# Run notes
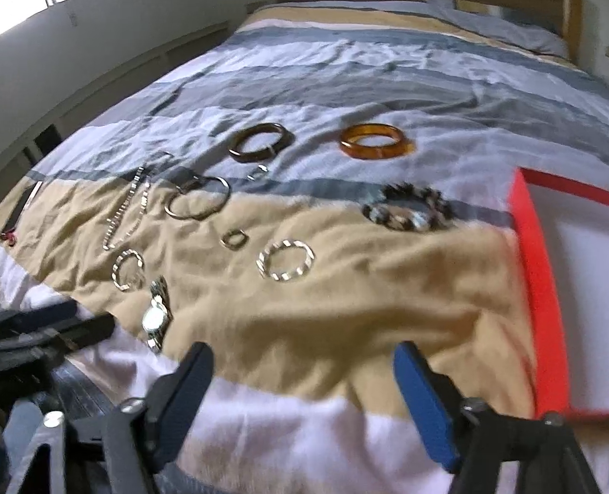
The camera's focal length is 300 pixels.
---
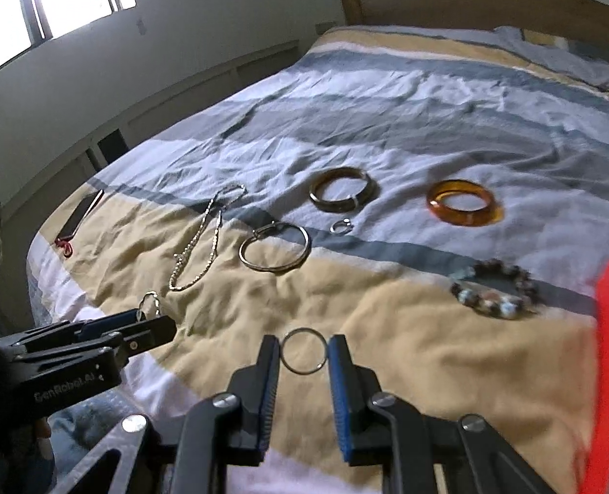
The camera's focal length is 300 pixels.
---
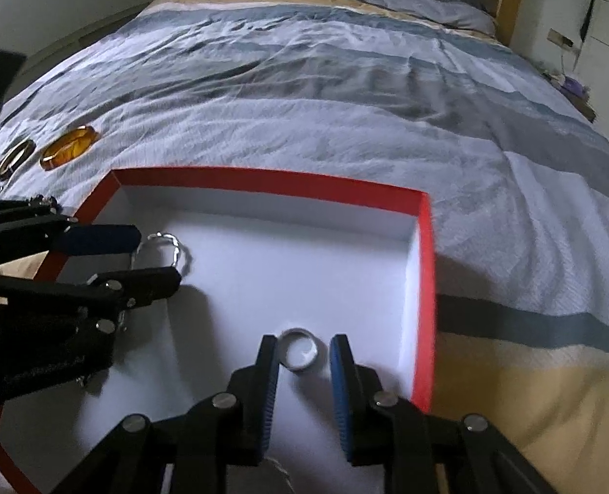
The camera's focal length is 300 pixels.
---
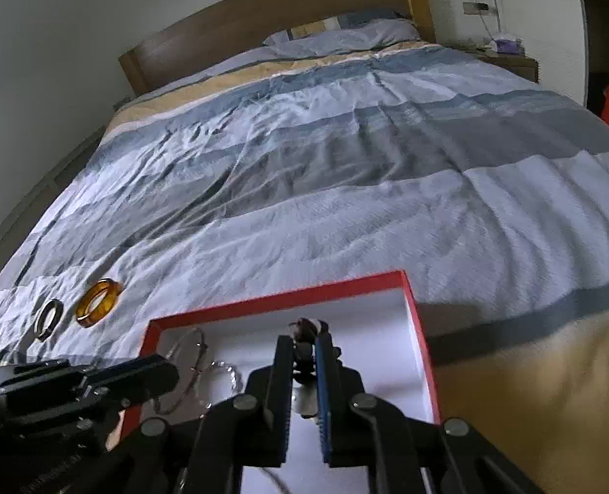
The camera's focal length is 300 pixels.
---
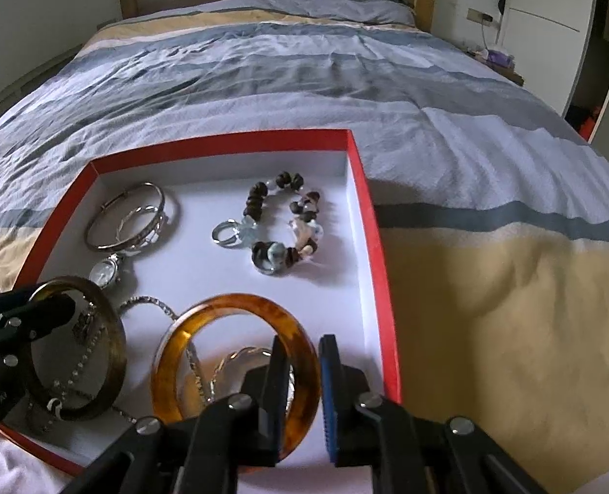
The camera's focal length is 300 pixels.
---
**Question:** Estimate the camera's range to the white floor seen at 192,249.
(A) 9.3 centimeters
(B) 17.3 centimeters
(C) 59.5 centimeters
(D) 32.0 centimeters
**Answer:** B

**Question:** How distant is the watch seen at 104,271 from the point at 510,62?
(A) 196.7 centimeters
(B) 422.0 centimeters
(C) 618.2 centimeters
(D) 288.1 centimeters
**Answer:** A

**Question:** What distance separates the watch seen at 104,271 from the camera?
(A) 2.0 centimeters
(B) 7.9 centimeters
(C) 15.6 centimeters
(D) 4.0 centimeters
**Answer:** C

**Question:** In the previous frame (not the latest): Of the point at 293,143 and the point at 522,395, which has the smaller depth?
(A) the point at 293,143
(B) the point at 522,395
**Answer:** B

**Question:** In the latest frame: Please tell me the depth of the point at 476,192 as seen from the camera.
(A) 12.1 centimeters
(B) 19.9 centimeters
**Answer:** B

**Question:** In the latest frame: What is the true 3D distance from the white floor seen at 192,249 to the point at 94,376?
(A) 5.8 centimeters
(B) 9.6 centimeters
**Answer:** B

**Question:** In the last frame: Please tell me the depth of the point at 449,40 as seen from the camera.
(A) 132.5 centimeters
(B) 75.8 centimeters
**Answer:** A

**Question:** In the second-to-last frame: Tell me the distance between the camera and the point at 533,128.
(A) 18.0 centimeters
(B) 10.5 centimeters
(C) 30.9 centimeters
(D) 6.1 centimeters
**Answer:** C

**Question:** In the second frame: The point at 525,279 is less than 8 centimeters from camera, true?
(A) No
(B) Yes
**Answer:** A

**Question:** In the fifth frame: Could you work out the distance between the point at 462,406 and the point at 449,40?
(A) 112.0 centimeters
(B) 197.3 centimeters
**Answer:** B

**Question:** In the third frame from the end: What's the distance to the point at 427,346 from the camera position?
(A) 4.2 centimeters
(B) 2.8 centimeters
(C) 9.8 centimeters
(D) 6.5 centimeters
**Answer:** C

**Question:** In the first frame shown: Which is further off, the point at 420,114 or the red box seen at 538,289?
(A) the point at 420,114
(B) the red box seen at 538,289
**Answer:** A

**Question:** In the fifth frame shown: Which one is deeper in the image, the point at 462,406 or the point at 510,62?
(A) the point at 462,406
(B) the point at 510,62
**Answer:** B

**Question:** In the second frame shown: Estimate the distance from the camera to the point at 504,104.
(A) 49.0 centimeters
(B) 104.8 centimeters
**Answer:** A

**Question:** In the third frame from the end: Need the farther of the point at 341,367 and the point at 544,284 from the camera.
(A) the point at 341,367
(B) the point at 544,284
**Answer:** B

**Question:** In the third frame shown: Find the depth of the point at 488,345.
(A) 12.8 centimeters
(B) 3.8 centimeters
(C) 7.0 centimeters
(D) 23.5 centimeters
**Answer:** A

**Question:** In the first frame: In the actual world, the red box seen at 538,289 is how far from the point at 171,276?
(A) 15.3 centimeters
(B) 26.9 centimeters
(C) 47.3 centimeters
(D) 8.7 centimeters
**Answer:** B

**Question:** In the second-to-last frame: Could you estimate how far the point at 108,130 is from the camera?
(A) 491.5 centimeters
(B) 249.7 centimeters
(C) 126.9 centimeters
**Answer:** C

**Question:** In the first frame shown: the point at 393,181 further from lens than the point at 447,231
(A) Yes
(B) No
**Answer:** A

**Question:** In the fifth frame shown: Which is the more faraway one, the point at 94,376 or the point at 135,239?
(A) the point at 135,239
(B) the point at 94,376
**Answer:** A

